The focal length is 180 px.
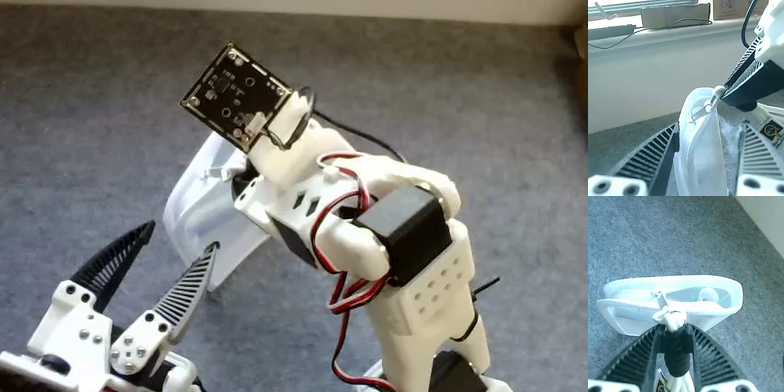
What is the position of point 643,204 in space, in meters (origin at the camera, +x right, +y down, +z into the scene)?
(-0.102, -0.215, 0.443)

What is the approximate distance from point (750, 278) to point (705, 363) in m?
0.395

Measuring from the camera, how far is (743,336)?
1.282 feet

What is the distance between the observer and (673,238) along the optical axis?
43.2cm

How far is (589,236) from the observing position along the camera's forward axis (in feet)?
1.242

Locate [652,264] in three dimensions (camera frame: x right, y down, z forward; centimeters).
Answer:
(-7.2, -6.2, 39.3)

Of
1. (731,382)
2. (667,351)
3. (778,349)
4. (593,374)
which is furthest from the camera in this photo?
(778,349)

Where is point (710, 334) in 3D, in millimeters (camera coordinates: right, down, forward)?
(49, 81, 371)

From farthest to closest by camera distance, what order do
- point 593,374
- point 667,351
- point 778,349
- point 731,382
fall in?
point 778,349 → point 593,374 → point 667,351 → point 731,382

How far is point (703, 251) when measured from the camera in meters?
0.442

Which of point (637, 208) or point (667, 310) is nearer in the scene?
point (667, 310)

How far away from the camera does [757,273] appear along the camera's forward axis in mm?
462

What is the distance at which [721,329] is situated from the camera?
1.255 feet

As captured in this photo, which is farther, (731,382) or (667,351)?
(667,351)

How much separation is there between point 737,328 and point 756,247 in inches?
9.08

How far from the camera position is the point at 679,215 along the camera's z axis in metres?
0.460

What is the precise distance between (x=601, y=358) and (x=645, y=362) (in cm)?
26.4

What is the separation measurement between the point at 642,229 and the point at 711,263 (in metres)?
0.176

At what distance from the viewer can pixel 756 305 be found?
0.428 metres

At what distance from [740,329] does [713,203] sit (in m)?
0.345

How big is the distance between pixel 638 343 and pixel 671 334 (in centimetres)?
2.2

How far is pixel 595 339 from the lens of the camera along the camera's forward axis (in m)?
0.318

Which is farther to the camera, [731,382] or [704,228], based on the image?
[704,228]
